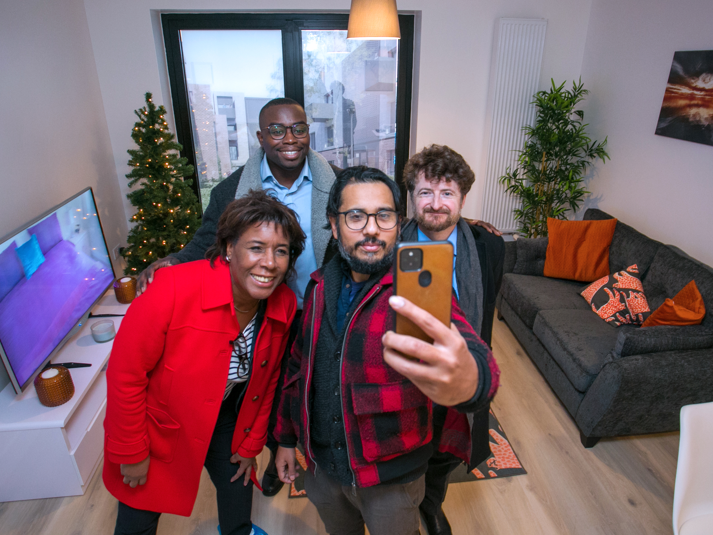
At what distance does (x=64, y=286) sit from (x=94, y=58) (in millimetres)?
2084

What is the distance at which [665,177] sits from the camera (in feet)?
10.3

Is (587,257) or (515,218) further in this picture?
(515,218)

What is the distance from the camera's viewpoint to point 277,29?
371cm

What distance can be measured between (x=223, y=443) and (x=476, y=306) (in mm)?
1001

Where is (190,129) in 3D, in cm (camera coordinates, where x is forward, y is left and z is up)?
(390, 150, 124)

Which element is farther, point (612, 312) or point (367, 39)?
point (367, 39)

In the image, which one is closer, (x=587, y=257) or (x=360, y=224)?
(x=360, y=224)

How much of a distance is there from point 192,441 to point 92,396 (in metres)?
1.19

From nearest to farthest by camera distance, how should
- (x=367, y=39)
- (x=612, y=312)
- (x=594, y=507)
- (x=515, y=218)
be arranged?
1. (x=594, y=507)
2. (x=612, y=312)
3. (x=367, y=39)
4. (x=515, y=218)

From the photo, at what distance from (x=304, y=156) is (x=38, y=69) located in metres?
1.93

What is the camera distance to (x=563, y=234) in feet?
10.9

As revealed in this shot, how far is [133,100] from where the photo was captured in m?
3.51

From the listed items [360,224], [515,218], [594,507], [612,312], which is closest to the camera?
[360,224]

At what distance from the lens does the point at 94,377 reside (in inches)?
85.4

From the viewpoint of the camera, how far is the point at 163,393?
4.25ft

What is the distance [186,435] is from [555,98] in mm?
3547

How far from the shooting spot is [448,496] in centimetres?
205

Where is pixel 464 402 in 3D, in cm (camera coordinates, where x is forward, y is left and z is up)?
(81, -20, -25)

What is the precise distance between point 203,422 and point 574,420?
6.91ft

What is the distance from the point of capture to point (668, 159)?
10.2ft

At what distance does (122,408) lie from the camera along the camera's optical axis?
4.06ft

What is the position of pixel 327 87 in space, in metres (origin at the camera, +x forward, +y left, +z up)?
(3.97, 0.26, 1.62)
